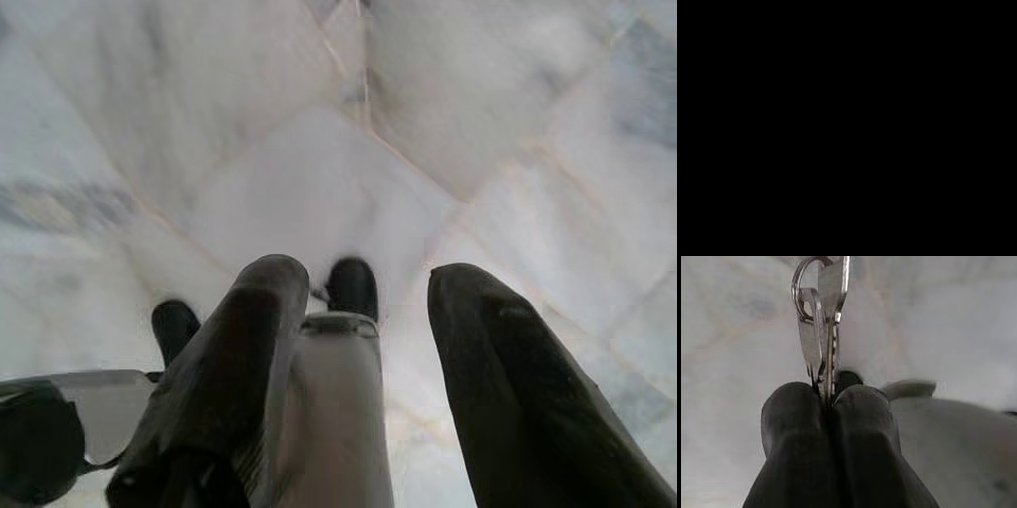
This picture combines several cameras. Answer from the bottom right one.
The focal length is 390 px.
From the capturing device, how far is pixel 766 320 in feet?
2.058

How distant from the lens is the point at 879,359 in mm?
642

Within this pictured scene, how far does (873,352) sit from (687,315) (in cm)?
31.5

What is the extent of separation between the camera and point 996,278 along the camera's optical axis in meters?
0.661

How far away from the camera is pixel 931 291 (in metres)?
0.649

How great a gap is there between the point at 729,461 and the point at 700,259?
34.5 cm

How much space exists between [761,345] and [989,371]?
378mm

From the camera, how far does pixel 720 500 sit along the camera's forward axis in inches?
25.27

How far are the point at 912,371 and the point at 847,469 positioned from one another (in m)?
0.592

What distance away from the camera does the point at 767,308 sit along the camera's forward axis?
0.627 meters

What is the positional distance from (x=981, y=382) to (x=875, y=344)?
18.4 centimetres

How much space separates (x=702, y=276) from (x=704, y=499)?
382 mm

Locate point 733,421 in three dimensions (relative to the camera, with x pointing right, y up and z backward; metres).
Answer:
(-0.195, -0.066, -0.634)

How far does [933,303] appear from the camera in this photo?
650 mm

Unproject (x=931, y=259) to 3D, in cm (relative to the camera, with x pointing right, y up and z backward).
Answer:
(13.2, 19.8, -64.9)

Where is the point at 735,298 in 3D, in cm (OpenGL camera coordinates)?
(-18.7, 13.9, -62.3)

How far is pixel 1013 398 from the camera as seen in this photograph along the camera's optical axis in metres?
0.669

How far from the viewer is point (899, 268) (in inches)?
25.33
